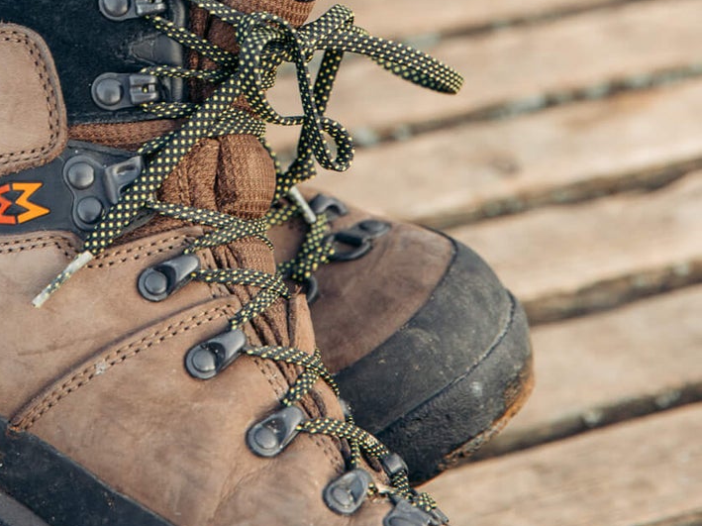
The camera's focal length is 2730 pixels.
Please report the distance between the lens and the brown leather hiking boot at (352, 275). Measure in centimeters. It's roughly 89.6 centimeters from the lens.
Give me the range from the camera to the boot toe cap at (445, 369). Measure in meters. The boot toe cap at (445, 369) sits about 0.867 meters away.
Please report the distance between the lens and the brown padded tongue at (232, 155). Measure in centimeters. I'd say 84.4 centimeters.
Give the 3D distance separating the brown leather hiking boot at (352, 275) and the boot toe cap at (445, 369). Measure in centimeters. That's roughly 4.7 centimeters.
